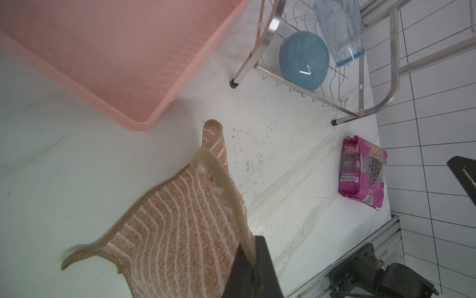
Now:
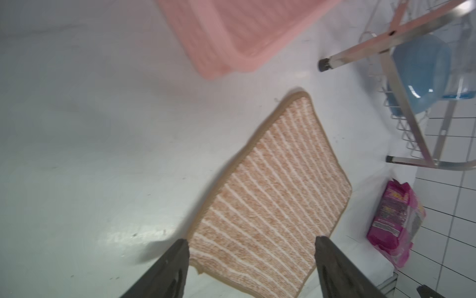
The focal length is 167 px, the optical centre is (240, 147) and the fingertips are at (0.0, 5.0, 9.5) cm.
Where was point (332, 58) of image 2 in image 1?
[235, 78]
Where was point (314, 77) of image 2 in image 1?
[230, 94]
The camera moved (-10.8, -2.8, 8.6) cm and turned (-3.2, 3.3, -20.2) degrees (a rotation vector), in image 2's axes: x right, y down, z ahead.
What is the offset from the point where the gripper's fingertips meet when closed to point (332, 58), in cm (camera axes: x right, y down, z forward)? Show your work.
In image 1: (235, 78)
Lens distortion: small
Corrected for the turn = (235, 78) rotated by (3.2, -3.3, 20.2) degrees = (252, 68)
Parallax in x = 252 − 332 = -80 px
Pixels from centre = 252 − 240 = 12 px
Depth = (focal length × move right − pixels from centre × move ahead) ÷ parallax = (167 × (-10.8) − 12 × 8.6) ÷ (-80) = (-1803.6 − 103.2) ÷ (-80) = -1906.8 ÷ (-80) = 23.8 cm
Right of the camera ≈ 13.1 cm
Down from the camera ≈ -11.9 cm
From the fingertips = (right, down, depth) − fingertips = (13.1, -11.9, 23.8) − (0.0, 5.0, 9.5) = (13.1, -16.9, 14.3) cm
Would the fingertips close on that exact spot? no
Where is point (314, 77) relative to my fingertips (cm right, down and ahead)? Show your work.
In image 1: (230, 94)
Lens distortion: small
Corrected for the turn = (230, 94) rotated by (3.2, -3.3, 20.2) degrees = (241, 82)
Parallax in x = 241 − 314 = -73 px
Pixels from centre = 241 − 240 = 1 px
Depth = (focal length × move right − pixels from centre × move ahead) ÷ parallax = (167 × (-10.8) − 1 × 8.6) ÷ (-73) = (-1803.6 − 8.6) ÷ (-73) = -1812.2 ÷ (-73) = 24.8 cm
Right of the camera ≈ 11.1 cm
Down from the camera ≈ -9.8 cm
From the fingertips = (right, down, depth) − fingertips = (11.1, -9.8, 24.8) − (0.0, 5.0, 9.5) = (11.1, -14.8, 15.3) cm
Would the fingertips close on that exact spot? no
